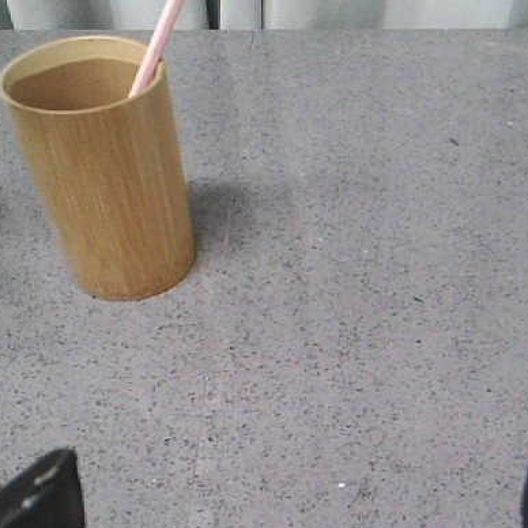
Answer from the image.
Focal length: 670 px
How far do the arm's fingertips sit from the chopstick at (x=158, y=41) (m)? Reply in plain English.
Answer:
The separation between the fingertips and the chopstick at (x=158, y=41) measures 0.285 metres.
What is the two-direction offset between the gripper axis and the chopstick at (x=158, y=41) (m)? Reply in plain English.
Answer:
The sideways and vertical offset from the gripper's axis to the chopstick at (x=158, y=41) is 0.076 metres to the left and 0.079 metres up.
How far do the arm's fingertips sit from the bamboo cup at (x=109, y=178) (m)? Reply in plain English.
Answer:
The separation between the fingertips and the bamboo cup at (x=109, y=178) measures 0.264 metres.
